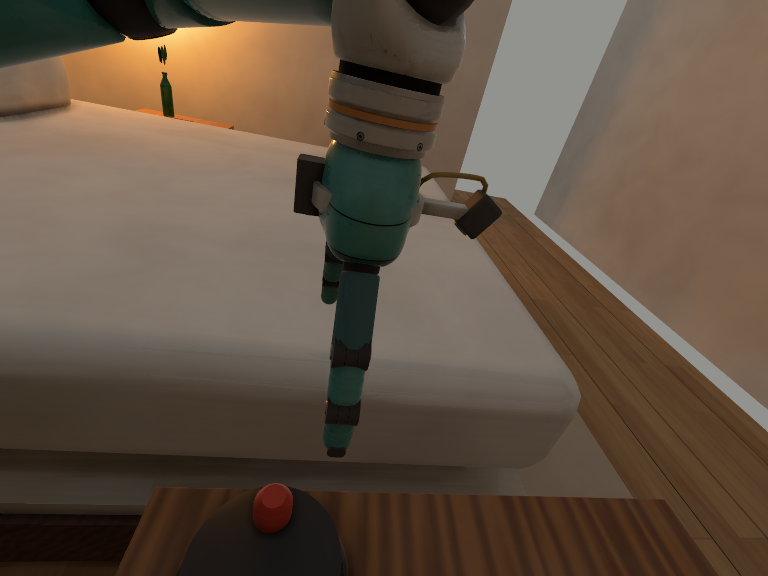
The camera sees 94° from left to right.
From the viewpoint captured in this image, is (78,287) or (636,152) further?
(636,152)

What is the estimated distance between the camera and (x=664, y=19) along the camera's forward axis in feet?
9.35

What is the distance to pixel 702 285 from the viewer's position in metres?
2.31

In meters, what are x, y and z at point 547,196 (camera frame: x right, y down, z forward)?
(1.881, -1.052, 4.105)

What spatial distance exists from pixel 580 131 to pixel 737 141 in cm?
163.3

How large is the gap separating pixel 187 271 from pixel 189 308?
0.453 feet

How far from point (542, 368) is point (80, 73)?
3734 millimetres

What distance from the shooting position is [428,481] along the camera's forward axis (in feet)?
3.01

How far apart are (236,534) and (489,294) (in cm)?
83.5

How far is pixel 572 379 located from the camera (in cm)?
75.1

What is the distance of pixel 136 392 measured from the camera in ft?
1.94

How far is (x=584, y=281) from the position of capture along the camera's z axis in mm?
2892

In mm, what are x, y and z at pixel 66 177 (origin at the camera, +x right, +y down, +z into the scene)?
(-942, -328, 1059)

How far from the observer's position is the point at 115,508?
0.75 metres

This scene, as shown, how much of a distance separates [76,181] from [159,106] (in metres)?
2.32

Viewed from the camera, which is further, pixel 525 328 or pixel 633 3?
pixel 633 3

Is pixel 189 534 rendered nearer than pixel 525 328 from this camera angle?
Yes

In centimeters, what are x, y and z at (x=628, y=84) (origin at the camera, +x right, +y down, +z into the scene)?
(214.5, -178.5, 313.0)

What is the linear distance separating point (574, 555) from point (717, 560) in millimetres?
1408

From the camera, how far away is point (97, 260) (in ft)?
2.46

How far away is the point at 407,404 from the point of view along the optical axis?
66.7cm

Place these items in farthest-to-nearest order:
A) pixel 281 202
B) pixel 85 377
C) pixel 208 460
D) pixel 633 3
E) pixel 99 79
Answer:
pixel 633 3
pixel 99 79
pixel 281 202
pixel 208 460
pixel 85 377

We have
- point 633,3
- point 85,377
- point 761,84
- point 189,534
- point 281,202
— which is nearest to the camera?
point 189,534
